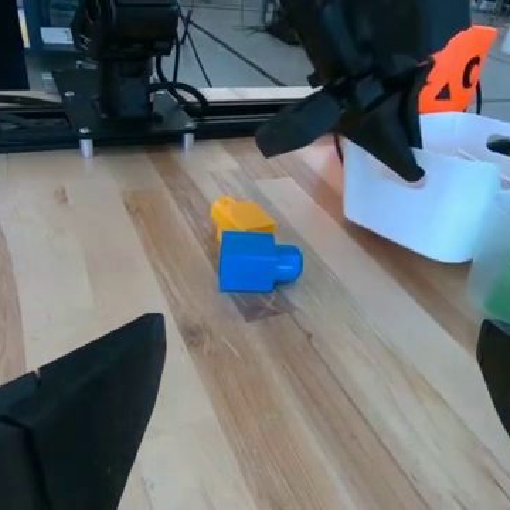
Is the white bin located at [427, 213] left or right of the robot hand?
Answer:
right
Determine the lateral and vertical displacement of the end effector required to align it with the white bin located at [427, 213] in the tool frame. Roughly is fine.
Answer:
0.10 meters right, then 0.04 meters down
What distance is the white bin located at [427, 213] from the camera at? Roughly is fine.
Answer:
0.36 meters
